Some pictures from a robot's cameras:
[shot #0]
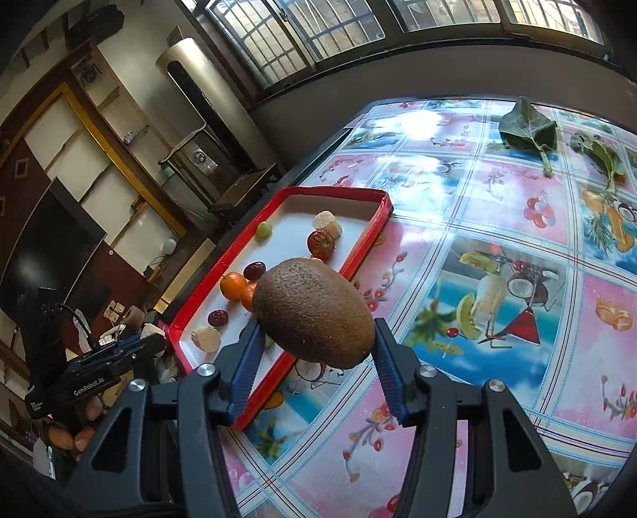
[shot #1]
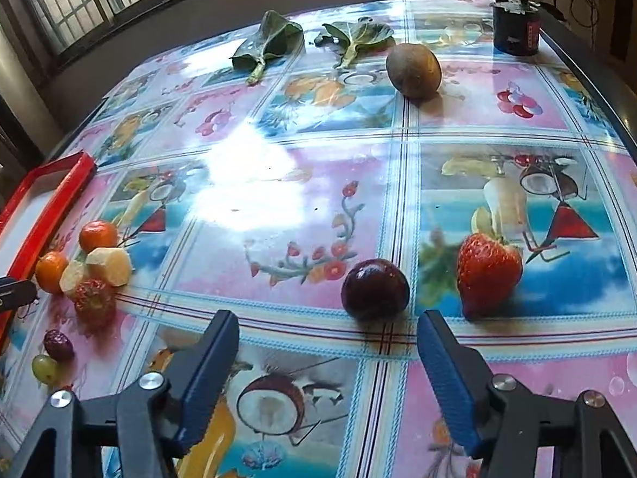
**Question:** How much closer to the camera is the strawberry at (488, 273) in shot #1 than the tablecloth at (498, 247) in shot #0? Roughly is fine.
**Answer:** 5 cm

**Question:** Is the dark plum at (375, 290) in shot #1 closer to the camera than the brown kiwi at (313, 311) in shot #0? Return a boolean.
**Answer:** False

